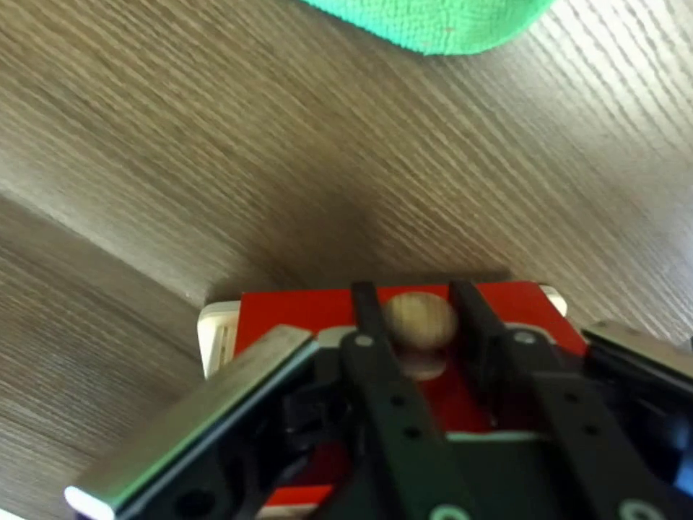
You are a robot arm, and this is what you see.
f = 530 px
How far does the round wooden knob at column 421, row 321 lie from the point of view of this shot?

The depth is 6.0 inches.

How far does the point at column 63, row 222 lie from the point of view of this shot?

The depth is 8.1 inches.

How far does the point at column 642, row 242 lie from the point of view of this shot?

The depth is 8.8 inches.

